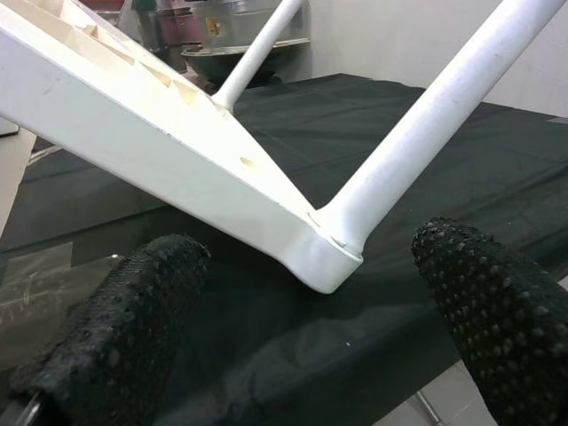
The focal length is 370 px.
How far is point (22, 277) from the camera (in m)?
0.329
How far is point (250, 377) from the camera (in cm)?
22.0
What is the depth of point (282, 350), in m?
0.236
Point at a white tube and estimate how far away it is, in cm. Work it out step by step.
Pixel: (364, 201)
Edge pixels: (421, 97), (458, 127)
Size in the image = sqrt((458 - 421)**2 + (127 - 97)**2) = 48 px
Real size ~ 2.8 cm
Distance from the camera = focal length * real size / size in the image = 370 * 2.8 / 48 = 21.6 cm
